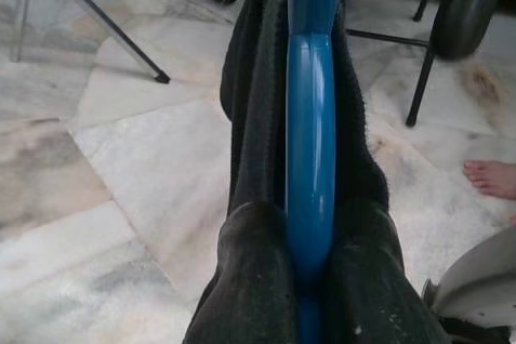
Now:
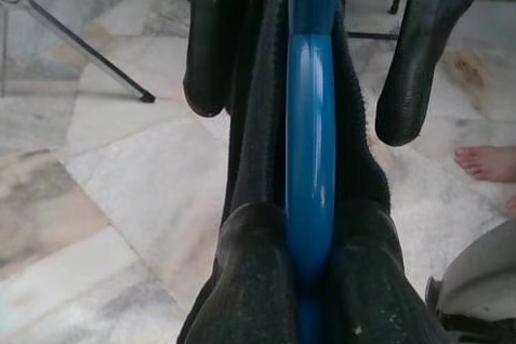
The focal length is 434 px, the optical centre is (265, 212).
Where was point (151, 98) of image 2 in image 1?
[166, 79]
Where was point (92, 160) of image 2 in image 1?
[100, 134]
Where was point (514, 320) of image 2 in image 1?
[508, 329]
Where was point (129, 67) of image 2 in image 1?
[147, 46]
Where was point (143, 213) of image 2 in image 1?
[146, 191]
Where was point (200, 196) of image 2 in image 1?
[205, 180]
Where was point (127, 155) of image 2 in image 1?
[136, 132]
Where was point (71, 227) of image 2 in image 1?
[73, 198]
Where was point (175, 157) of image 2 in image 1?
[184, 139]
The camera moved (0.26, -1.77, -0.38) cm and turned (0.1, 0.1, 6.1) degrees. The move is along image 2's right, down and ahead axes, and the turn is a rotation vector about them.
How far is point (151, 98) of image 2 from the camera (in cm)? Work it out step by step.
Match in image 1: (166, 79)
Lens distortion: small
Corrected for the turn = (166, 79) rotated by (-0.1, -0.1, -6.1) degrees = (152, 91)
Shift in y = 91 - 98 = -7 px, too small to triangulate
Depth by eye ≈ 111.8 cm
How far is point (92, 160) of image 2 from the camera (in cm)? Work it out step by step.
Match in image 1: (100, 134)
Lens distortion: small
Corrected for the turn = (100, 134) rotated by (-0.1, -0.1, -6.1) degrees = (92, 153)
Shift in y = 153 - 160 = -7 px, too small to triangulate
Depth by eye ≈ 102.4 cm
